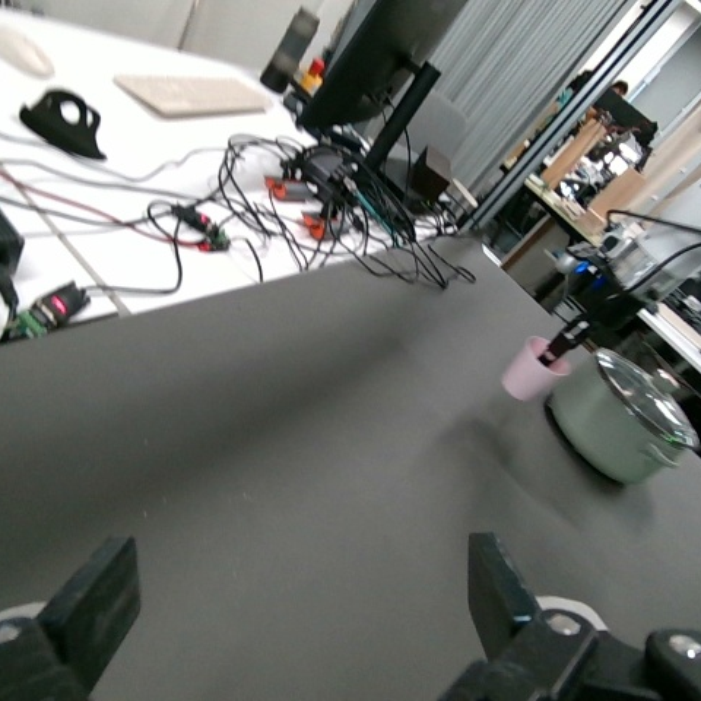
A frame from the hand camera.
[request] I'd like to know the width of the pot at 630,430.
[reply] 8.7 inches
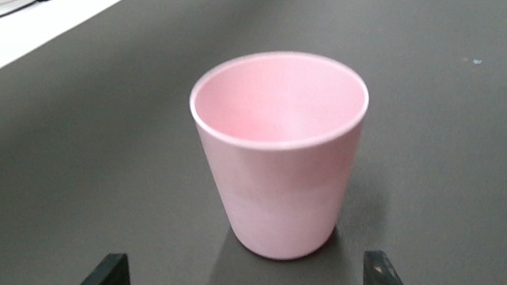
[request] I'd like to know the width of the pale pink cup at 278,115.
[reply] 2.6 inches
